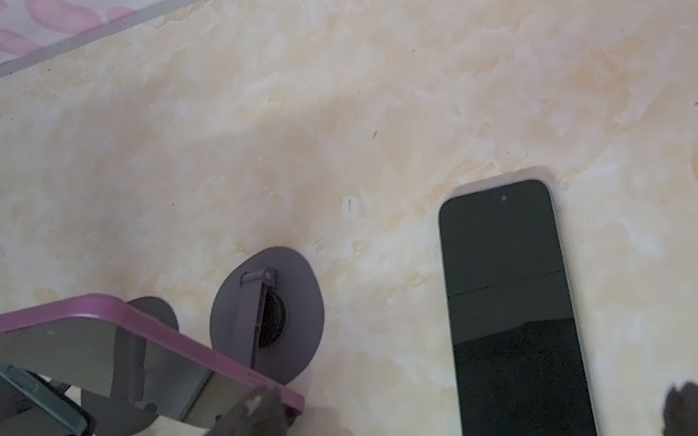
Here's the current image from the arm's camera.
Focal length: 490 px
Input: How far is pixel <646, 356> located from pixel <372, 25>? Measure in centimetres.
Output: 27.8 cm
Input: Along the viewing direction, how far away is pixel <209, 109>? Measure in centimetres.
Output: 42.6 cm
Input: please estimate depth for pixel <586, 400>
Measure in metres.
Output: 0.238 m
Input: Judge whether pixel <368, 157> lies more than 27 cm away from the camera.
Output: Yep
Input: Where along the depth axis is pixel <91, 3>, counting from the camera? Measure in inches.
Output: 20.7 in
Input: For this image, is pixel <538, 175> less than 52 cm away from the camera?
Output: Yep
